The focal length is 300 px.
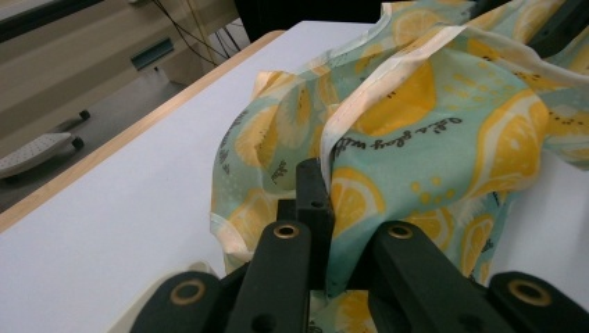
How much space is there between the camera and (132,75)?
1.36 m

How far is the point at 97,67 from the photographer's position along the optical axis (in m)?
1.25

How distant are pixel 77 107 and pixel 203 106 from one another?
1.12 meters

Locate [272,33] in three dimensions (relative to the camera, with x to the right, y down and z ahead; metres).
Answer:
(-0.044, -0.266, 0.602)

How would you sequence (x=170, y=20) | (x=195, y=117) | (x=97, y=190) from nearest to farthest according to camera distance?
(x=97, y=190)
(x=195, y=117)
(x=170, y=20)

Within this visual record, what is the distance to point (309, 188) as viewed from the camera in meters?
0.09

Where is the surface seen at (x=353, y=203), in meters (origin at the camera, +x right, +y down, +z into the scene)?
(0.016, 0.010, 0.081)

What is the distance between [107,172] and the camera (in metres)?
0.35

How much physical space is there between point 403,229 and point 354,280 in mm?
20

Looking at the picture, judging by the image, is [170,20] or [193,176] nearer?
[193,176]

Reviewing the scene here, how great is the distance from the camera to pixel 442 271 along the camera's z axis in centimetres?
6.0

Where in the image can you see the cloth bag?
[431,131]

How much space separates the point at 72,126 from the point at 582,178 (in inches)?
85.67

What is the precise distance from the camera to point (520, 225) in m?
0.20

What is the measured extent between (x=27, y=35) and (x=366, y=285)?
56.25 inches

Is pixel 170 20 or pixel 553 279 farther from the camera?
pixel 170 20

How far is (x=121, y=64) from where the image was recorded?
1.31 m

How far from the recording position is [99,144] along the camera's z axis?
5.157 ft
